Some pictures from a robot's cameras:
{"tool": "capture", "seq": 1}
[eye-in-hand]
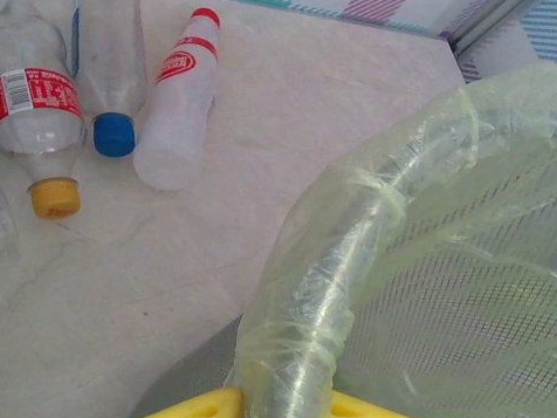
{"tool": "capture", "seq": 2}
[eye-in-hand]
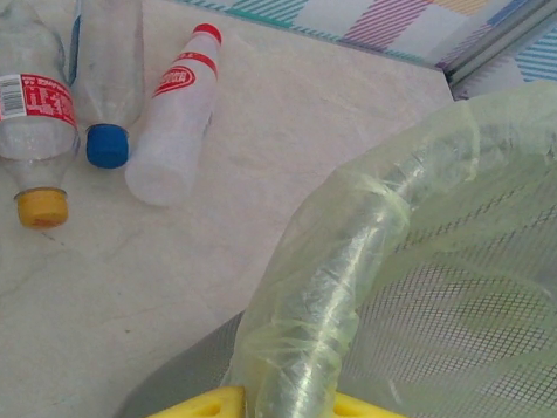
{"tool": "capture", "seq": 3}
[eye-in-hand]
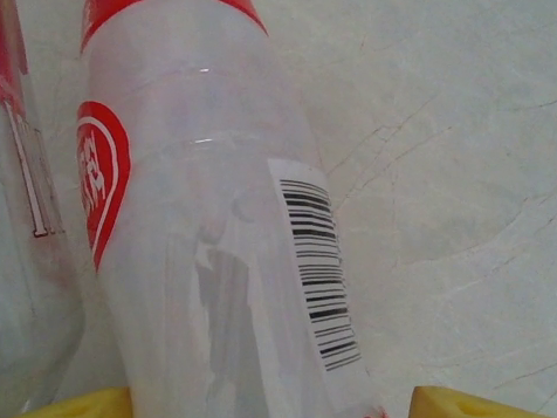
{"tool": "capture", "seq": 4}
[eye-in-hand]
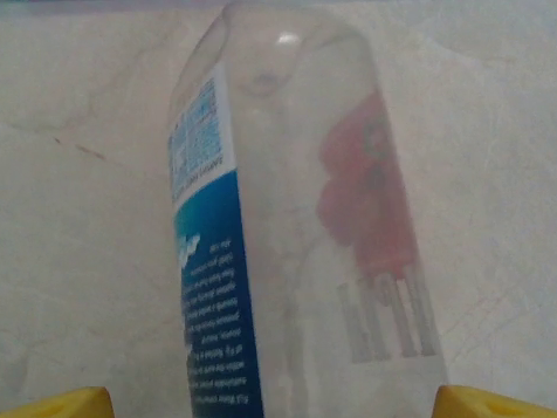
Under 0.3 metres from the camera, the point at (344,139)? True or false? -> True.
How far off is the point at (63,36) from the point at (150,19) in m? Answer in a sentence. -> The point at (63,36) lies at a distance from the point at (150,19) of about 0.032 metres.
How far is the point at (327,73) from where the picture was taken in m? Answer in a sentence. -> From where the picture was taken, the point at (327,73) is about 0.193 metres away.
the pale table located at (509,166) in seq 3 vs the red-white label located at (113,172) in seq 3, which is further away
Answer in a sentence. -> Comparing how far the pale table located at (509,166) in seq 3 and the red-white label located at (113,172) in seq 3 are from the camera, the farther is the pale table.
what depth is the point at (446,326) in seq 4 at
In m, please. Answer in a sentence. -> The depth of the point at (446,326) in seq 4 is 0.164 metres.
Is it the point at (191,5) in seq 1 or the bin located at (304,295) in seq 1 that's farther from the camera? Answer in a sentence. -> Ranking the point at (191,5) in seq 1 and the bin located at (304,295) in seq 1 by depth, the farther comes out as the point at (191,5) in seq 1.
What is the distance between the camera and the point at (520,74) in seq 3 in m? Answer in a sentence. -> Seen from the camera, the point at (520,74) in seq 3 lies at a depth of 0.176 metres.
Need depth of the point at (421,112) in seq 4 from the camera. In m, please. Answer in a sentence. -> Looking through the camera, the point at (421,112) in seq 4 is about 0.200 metres away.
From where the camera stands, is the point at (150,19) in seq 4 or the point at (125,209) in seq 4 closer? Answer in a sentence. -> Looking at the point at (150,19) in seq 4 and the point at (125,209) in seq 4, what sits nearer the lens is the point at (125,209) in seq 4.
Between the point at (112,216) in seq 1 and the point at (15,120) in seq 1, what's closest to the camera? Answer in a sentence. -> From the camera's viewpoint, the closer of the point at (112,216) in seq 1 and the point at (15,120) in seq 1 is the point at (15,120) in seq 1.
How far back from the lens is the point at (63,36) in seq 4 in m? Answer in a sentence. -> The estimated depth of the point at (63,36) in seq 4 from the camera is 0.164 metres.
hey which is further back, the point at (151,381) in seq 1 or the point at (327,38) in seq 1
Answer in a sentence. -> Given the point at (151,381) in seq 1 and the point at (327,38) in seq 1, the farther one from the lens is the point at (327,38) in seq 1.
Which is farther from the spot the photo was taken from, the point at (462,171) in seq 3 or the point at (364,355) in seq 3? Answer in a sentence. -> Of the point at (462,171) in seq 3 and the point at (364,355) in seq 3, the camera is farther from the point at (462,171) in seq 3.
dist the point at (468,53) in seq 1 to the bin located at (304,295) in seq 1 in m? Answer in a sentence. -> As the crow flies, the point at (468,53) in seq 1 to the bin located at (304,295) in seq 1 is 0.809 metres.
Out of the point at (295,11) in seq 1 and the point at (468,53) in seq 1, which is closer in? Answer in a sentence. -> Looking at the point at (295,11) in seq 1 and the point at (468,53) in seq 1, the camera sits closer to the point at (295,11) in seq 1.
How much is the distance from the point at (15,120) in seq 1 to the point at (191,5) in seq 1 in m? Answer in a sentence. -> The Euclidean distance from the point at (15,120) in seq 1 to the point at (191,5) in seq 1 measures 0.261 metres.
